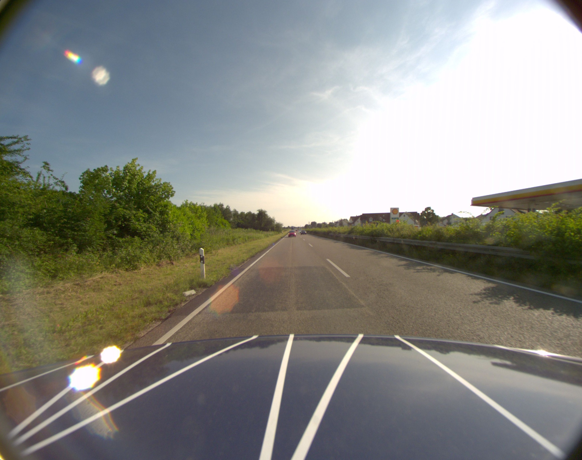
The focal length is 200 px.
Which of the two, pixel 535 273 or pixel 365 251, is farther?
pixel 365 251

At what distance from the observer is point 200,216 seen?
28328 mm

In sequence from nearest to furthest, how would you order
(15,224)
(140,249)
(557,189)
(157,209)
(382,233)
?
(15,224), (140,249), (157,209), (382,233), (557,189)

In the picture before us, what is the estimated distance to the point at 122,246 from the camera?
379 inches

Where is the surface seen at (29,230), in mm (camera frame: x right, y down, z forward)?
(-10026, -61, 7812)

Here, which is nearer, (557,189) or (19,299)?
(19,299)

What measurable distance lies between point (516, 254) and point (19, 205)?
14024mm

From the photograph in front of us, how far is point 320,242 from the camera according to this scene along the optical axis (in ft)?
78.9

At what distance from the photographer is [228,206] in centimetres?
6565

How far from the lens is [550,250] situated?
4.91 metres

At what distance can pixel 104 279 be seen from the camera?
7453 millimetres

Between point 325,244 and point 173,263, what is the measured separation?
13.2 meters

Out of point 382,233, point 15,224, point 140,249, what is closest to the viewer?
point 15,224

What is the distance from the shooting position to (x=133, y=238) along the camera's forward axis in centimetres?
1196

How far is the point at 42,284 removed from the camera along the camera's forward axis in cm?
588

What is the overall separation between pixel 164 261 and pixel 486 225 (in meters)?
16.4

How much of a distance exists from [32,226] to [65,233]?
3.27 ft

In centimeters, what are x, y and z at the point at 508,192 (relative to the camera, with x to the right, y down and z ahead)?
(2434, -442, 2298)

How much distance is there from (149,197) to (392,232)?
636 inches

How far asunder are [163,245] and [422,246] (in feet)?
45.8

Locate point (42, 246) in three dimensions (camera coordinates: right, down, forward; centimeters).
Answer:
(-796, 45, 650)

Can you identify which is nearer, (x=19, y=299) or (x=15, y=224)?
(x=19, y=299)

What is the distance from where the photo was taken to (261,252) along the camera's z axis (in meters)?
15.9
